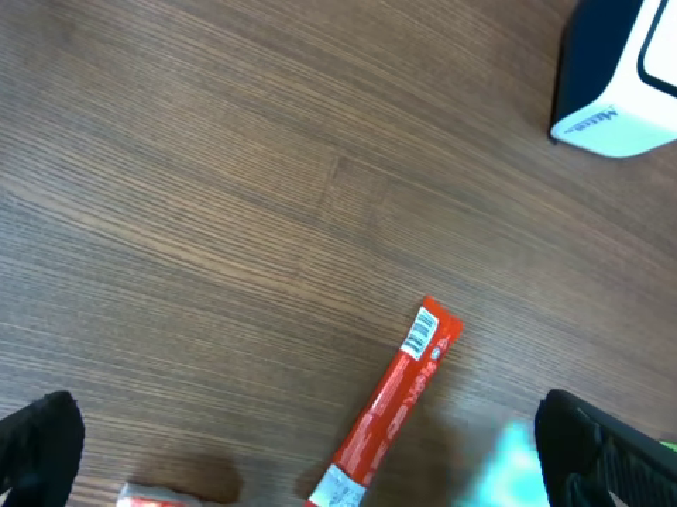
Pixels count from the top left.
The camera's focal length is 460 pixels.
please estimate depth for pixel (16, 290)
It's about 22.0 centimeters away.

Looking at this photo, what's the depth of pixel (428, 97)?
I'd say 32.0 centimeters.

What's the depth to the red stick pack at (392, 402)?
About 29.9 centimeters from the camera.

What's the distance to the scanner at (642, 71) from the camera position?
Around 30.6 centimeters.

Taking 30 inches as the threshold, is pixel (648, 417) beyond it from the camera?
No.

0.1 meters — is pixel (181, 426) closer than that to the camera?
No.

